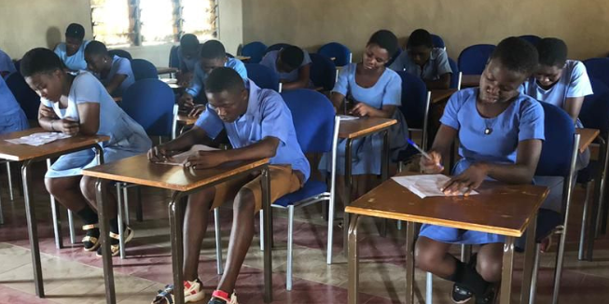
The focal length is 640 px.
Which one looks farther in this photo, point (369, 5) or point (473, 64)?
point (369, 5)

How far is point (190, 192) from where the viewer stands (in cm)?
234

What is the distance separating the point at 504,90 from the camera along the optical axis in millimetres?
2368

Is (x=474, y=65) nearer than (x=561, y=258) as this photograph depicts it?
No

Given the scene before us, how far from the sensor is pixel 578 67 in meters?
3.25

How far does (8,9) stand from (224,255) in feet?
12.7

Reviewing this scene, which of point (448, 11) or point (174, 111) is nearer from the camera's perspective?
point (174, 111)

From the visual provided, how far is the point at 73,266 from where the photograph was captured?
334cm

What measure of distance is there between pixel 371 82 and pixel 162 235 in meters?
1.55

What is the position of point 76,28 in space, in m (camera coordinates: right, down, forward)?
(-2.20, -1.19, 6.18)

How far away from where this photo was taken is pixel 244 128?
2919 mm

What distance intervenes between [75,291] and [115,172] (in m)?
0.93

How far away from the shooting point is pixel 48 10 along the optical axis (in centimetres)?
624

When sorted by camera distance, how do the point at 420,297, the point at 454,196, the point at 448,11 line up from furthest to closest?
the point at 448,11
the point at 420,297
the point at 454,196

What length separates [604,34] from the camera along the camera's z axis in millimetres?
6983

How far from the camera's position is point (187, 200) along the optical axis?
2.75 meters

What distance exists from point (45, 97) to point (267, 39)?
19.5 ft

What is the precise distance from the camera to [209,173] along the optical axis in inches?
93.8

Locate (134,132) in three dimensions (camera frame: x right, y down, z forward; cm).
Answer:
(-94, -11, 352)

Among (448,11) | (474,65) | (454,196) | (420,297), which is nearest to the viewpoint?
(454,196)

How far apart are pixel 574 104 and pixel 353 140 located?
117 cm

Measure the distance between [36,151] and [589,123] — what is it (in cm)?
275

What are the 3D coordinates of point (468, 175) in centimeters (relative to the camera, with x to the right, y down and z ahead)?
(54, 8, 211)
